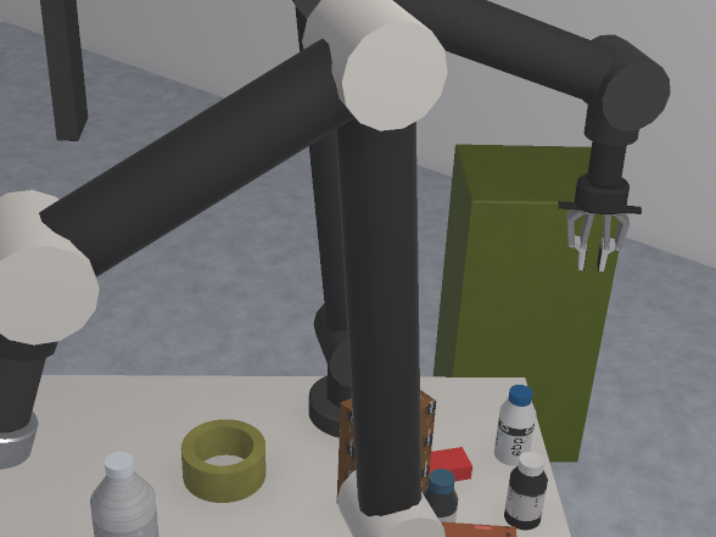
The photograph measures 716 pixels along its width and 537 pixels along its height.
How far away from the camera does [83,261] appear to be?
2.748ft

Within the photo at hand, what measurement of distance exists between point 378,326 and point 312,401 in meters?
0.500

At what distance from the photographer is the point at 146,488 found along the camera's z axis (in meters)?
1.163

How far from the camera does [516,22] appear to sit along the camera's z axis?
4.070 feet

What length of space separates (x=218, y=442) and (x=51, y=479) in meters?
0.214

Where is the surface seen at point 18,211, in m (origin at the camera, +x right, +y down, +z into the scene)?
(-0.269, -0.045, 0.865)

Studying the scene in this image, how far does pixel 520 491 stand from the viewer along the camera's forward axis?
4.242 ft

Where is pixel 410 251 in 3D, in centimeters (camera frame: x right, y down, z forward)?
(4.7, -1.5, 96.6)

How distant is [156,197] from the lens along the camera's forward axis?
84.9 centimetres

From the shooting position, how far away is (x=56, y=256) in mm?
827

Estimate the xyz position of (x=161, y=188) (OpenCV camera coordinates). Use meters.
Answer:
(-0.153, -0.063, 0.848)

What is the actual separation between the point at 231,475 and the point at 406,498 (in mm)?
289

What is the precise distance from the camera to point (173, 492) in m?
1.354

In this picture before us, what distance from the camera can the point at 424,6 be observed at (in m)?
1.191

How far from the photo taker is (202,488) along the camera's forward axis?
133.6cm
